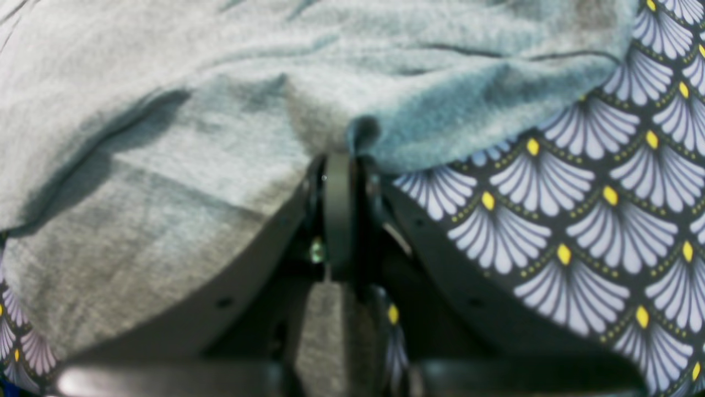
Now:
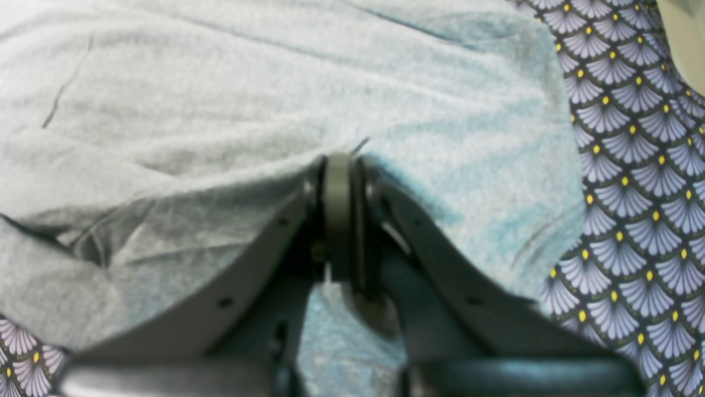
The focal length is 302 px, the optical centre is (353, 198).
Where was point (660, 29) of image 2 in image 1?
out of view
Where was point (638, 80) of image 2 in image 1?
out of view
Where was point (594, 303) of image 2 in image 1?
out of view
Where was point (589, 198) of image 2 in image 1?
out of view
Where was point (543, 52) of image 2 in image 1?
out of view
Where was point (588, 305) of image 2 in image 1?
out of view
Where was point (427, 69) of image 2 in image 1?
out of view
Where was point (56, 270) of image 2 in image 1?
out of view
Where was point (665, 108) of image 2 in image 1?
out of view
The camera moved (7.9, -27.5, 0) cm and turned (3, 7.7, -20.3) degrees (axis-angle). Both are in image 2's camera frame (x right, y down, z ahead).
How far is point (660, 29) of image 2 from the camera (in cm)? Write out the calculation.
In image 1: out of view, so can't triangulate
Depth ≈ 24.4 cm
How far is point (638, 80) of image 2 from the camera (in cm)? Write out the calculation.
In image 1: out of view, so can't triangulate
Depth ≈ 22.9 cm
